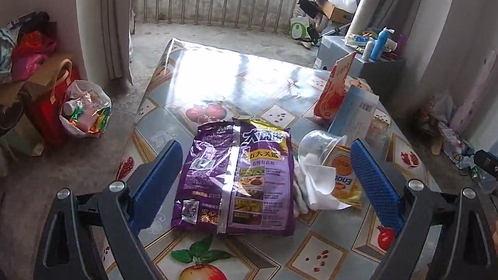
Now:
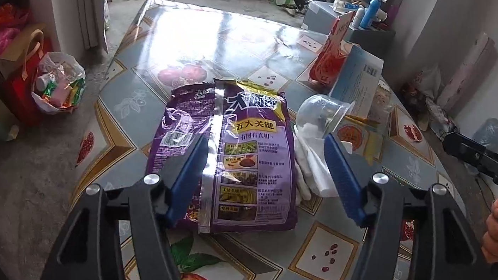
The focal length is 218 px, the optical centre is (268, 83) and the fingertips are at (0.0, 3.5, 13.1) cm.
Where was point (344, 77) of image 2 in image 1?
[342, 113]
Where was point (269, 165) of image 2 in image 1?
[273, 184]
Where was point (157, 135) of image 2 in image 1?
[187, 161]
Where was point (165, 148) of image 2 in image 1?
[194, 171]
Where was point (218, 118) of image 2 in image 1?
[235, 149]
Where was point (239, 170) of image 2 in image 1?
[250, 187]
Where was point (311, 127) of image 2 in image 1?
[312, 156]
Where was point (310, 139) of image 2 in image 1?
[309, 166]
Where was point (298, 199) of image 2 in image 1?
[296, 212]
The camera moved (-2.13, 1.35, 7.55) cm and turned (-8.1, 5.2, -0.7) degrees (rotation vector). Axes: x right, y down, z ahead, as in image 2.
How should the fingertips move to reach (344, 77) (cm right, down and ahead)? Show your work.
Same point in image 1: (342, 113)
Lens distortion: small
Corrected for the turn = (342, 113) rotated by (8.1, -5.2, 0.7) degrees = (320, 82)
Parallax in x = 320 - 344 = -24 px
Pixels from centre = 320 - 268 = 52 px
Depth = (focal length · move right - pixels from centre · move ahead) / parallax = (218 · (-2.13) - 52 · 7.55) / (-24) = (-464.34 - 392.6) / (-24) = -856.94 / (-24) = 35.7 cm
Right of the camera ≈ 13.0 cm
Down from the camera ≈ -1.1 cm
Offset = (right, down, depth) - fingertips = (13.0, -1.1, 35.7) - (0.0, 3.5, 13.1) = (13.0, -4.6, 22.6) cm
Between the fingers? no
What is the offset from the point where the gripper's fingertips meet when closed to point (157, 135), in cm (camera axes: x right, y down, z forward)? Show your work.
Same point in image 1: (187, 161)
Lens distortion: too large to triangulate
Depth ≈ 23.4 cm
Right of the camera ≈ -13.4 cm
Down from the camera ≈ 6.4 cm
Offset = (right, down, depth) - fingertips = (-13.4, 6.4, 23.4) - (0.0, 3.5, 13.1) = (-13.4, 2.9, 10.3) cm
Between the fingers? no
